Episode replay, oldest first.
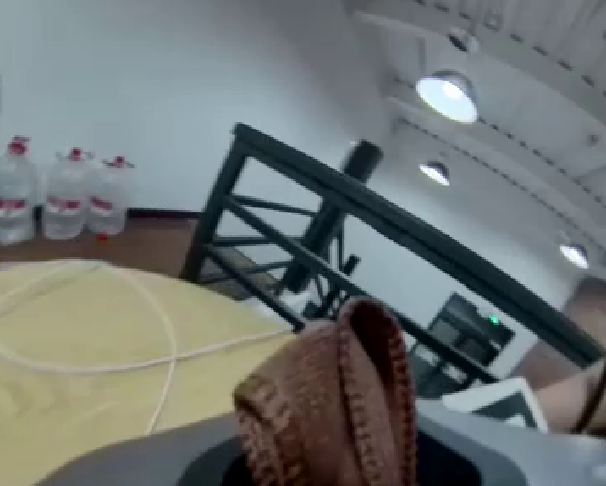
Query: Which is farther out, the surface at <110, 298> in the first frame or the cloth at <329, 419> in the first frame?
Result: the surface at <110, 298> in the first frame
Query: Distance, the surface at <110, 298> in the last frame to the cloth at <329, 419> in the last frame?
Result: 34.0 centimetres
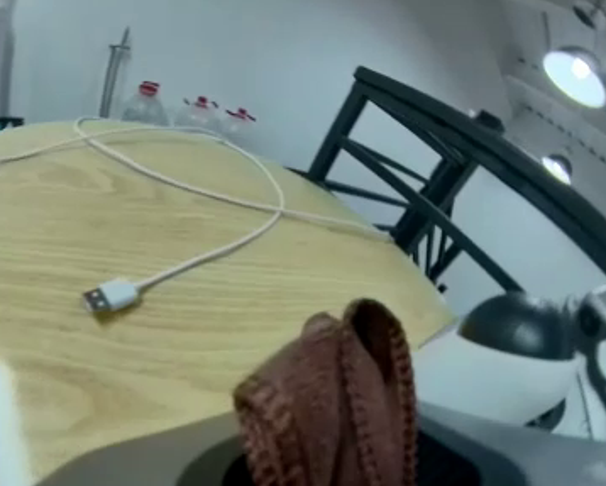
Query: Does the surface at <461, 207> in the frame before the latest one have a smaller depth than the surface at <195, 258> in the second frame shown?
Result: no
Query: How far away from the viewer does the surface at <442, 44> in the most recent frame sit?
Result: 194.3 centimetres
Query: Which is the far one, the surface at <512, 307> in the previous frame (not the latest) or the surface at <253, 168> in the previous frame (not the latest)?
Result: the surface at <253, 168> in the previous frame (not the latest)
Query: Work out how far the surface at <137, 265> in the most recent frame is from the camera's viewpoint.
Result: 14.5 centimetres
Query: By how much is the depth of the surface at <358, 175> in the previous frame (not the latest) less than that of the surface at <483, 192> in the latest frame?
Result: 211.2 centimetres
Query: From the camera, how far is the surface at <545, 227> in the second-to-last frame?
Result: 333.1 centimetres
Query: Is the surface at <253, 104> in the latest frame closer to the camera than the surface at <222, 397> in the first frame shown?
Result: no
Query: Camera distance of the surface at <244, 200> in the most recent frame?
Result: 26.3 centimetres
